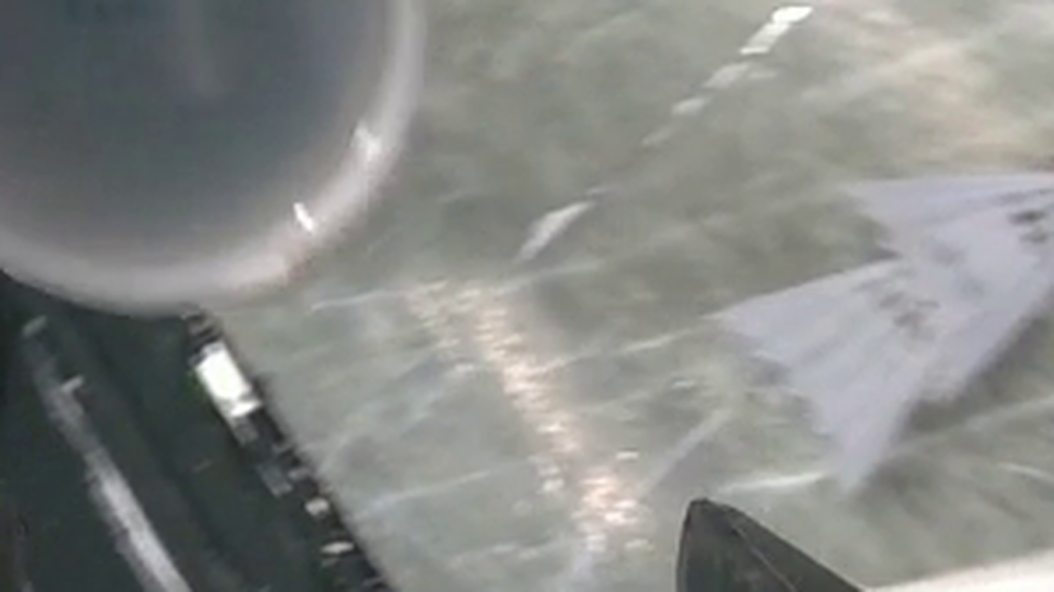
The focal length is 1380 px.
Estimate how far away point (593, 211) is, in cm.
43.2
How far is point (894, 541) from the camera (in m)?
0.38
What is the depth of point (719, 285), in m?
0.41
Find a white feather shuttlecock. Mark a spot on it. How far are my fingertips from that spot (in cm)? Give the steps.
Where the fingertips would meet: pixel (344, 535), depth ≈ 14.9 cm
White feather shuttlecock: pixel (870, 345), depth ≈ 39.2 cm
Forward = object depth - fingertip depth = 39.2 - 14.9 = 24.3 cm
Right of the fingertips ≈ 14.1 cm
Down from the fingertips ≈ -2.4 cm
Total distance = √(forward² + right² + down²) = √(24.3² + 14.1² + (-2.4)²) = 28.2 cm
